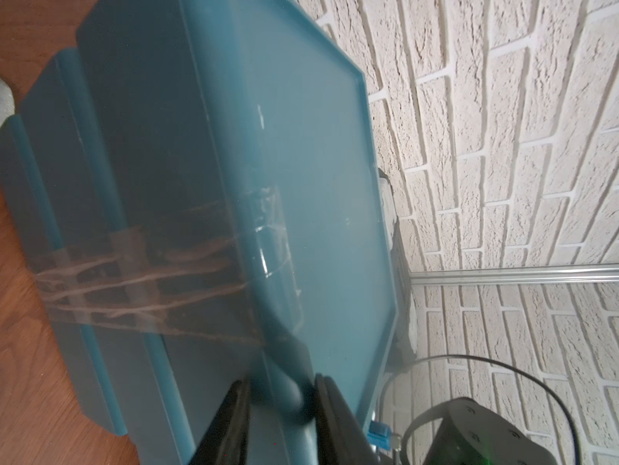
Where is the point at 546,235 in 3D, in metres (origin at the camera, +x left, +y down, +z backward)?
(-0.599, 0.008, -0.718)

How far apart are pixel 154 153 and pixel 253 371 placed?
0.255 feet

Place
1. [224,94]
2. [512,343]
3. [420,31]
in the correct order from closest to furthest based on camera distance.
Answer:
1. [224,94]
2. [420,31]
3. [512,343]

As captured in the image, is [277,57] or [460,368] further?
[460,368]

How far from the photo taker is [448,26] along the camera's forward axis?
0.428 m

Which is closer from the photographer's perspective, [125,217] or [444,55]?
[125,217]

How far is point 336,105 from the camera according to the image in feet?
0.525

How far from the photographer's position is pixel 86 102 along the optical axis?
0.100 meters

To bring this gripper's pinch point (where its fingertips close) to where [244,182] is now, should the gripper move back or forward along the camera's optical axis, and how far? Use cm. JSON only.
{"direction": "back", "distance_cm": 1.8}

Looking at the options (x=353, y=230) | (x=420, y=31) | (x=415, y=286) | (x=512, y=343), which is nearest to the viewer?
(x=353, y=230)

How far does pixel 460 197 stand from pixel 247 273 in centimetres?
71.1

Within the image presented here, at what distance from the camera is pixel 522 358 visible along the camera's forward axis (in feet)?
2.384

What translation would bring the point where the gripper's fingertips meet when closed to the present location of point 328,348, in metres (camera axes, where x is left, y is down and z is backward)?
(-0.017, 0.003, -0.037)

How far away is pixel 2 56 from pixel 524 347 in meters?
1.066

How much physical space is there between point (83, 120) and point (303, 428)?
0.143 meters

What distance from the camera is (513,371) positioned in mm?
710

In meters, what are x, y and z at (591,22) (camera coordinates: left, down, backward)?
(-0.389, -0.273, -0.400)

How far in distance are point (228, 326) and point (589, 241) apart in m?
0.947

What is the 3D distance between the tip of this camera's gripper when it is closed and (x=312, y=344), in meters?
0.026

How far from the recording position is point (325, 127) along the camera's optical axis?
5.57 inches

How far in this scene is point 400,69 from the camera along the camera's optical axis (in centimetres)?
48.2

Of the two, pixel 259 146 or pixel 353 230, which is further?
pixel 353 230

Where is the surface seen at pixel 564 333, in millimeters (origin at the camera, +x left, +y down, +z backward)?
(-658, 246, -733)

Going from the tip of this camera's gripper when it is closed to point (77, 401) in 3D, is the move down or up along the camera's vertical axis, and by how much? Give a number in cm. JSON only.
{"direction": "down", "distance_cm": 8.1}

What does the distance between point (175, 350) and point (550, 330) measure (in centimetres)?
96.3

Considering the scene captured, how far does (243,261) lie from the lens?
0.260ft

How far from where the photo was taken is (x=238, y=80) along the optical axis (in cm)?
7.5
